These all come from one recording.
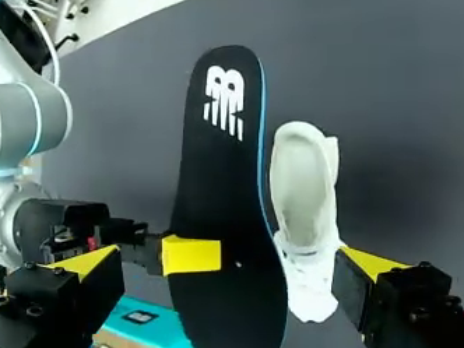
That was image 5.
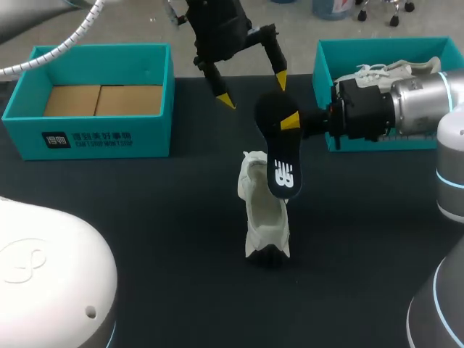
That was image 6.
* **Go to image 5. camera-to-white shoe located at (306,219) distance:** 35.0 cm
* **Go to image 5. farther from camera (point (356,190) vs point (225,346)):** Point (356,190)
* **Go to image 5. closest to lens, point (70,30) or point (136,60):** Point (136,60)
